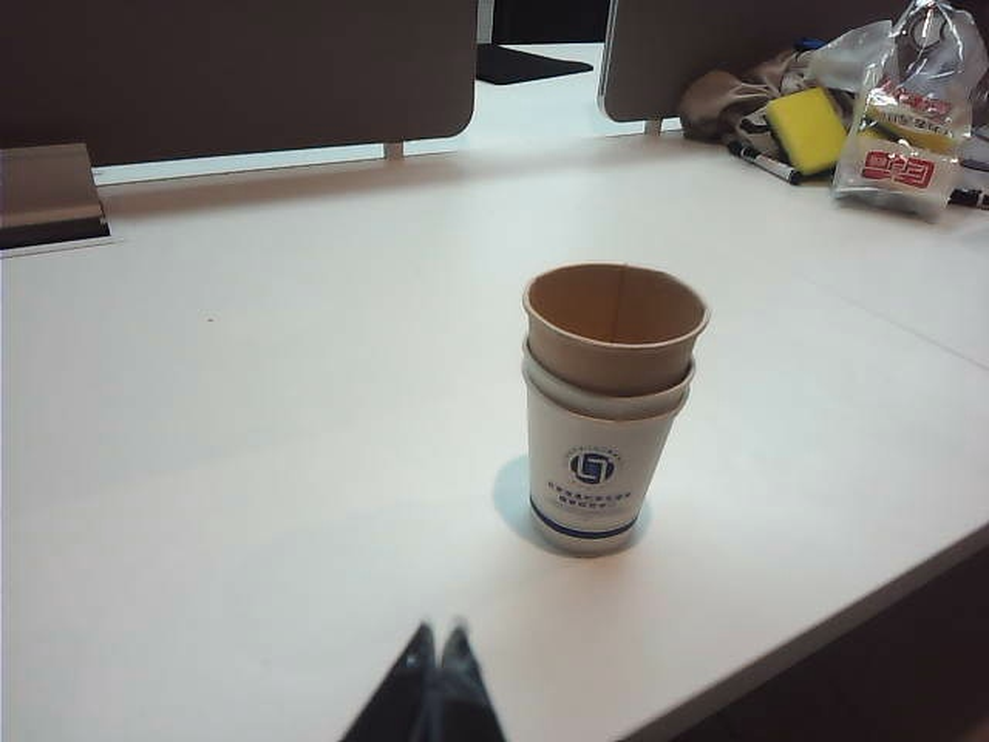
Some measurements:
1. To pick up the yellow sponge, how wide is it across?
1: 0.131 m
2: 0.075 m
2
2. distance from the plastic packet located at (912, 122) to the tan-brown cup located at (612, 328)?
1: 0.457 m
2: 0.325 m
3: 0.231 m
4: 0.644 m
4
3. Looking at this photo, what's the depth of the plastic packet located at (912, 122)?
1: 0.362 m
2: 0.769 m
2
